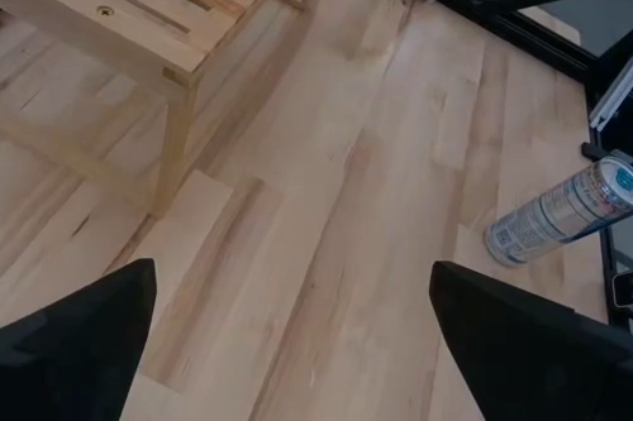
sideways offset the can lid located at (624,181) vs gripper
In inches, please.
The left/right gap between the gripper fingers and the can lid located at (624,181) measures 11.6 inches to the right.

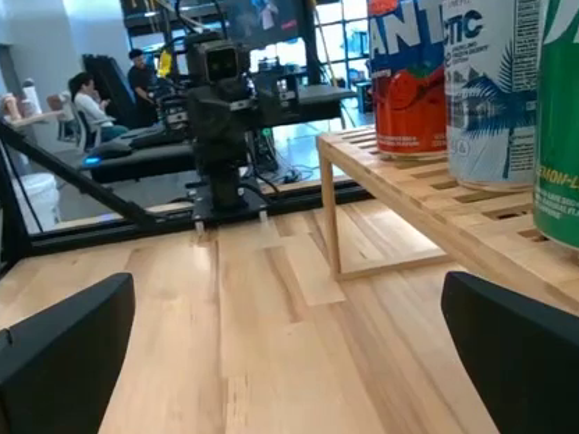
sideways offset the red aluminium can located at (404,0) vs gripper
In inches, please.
The left/right gap between the gripper fingers and the red aluminium can located at (404,0) measures 3.3 inches to the right.

